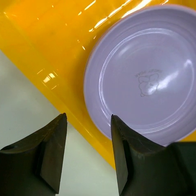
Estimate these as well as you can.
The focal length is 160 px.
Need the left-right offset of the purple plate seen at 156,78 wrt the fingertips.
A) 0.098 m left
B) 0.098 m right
B
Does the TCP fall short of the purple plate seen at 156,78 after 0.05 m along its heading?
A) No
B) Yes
B
